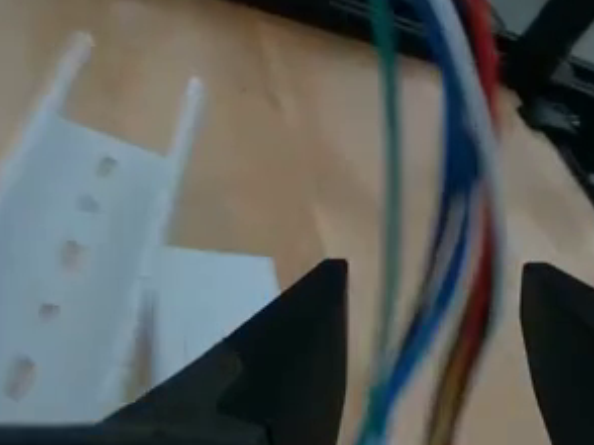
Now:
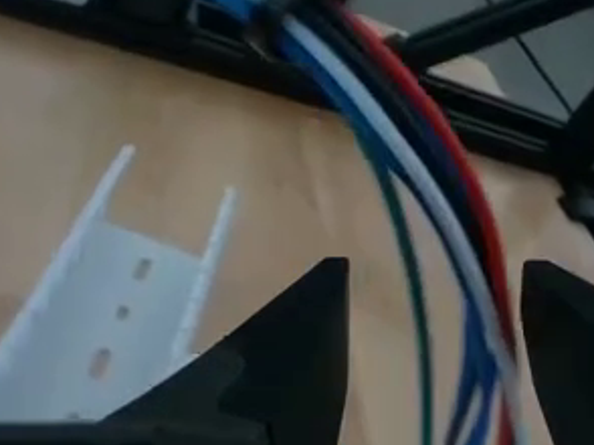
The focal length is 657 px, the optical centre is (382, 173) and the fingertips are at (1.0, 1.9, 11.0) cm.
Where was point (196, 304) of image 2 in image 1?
[167, 204]
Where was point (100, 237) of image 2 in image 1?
[56, 133]
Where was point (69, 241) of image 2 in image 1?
[23, 138]
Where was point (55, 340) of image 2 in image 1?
[14, 238]
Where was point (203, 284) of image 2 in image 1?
[171, 184]
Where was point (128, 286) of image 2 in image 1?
[90, 183]
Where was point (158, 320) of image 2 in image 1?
[126, 218]
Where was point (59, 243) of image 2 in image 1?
[11, 138]
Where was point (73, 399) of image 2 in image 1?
[40, 293]
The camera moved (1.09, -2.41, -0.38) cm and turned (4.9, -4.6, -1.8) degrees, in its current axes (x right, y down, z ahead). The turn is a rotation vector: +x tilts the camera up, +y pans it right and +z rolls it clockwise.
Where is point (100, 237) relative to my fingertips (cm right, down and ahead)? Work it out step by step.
Same point in image 1: (56, 133)
Lens distortion: small
Corrected for the turn = (56, 133) rotated by (-4.9, 4.6, 1.8) degrees = (120, 181)
Disparity in y = 181 - 237 = -56 px
Pixels from centre = 181 - 173 = 8 px
Depth = (focal length * move down - pixels from centre * move ahead) / disparity = (657 * (-2.41) - 8 * (-0.38)) / (-56) = (-1583.37 - (-3.04)) / (-56) = -1580.33 / (-56) = 28.2 cm
Right of the camera = (x - centre x) * depth / focal length = (100 - 382) * 28.2 / 657 = -12.1 cm
Down from the camera = (y - centre y) * depth / focal length = (237 - 173) * 28.2 / 657 = 2.7 cm
Offset = (right, down, depth) - fingertips = (-12.1, 2.7, 28.2) - (1.0, 1.9, 11.0) = (-13.1, 0.8, 17.2) cm
Is that point where the fingertips would close? no
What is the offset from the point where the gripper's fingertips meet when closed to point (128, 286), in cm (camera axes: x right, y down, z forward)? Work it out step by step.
Same point in image 1: (90, 183)
Lens distortion: small
Corrected for the turn = (90, 183) rotated by (-4.9, 4.6, 1.8) degrees = (149, 230)
Disparity in y = 230 - 286 = -56 px
Pixels from centre = 230 - 173 = 57 px
Depth = (focal length * move down - pixels from centre * move ahead) / disparity = (657 * (-2.41) - 57 * (-0.38)) / (-56) = (-1583.37 - (-21.66)) / (-56) = -1561.71 / (-56) = 27.9 cm
Right of the camera = (x - centre x) * depth / focal length = (128 - 382) * 27.9 / 657 = -10.8 cm
Down from the camera = (y - centre y) * depth / focal length = (286 - 173) * 27.9 / 657 = 4.8 cm
Offset = (right, down, depth) - fingertips = (-10.8, 4.8, 27.9) - (1.0, 1.9, 11.0) = (-11.8, 2.9, 16.9) cm
Is that point where the fingertips would close? no
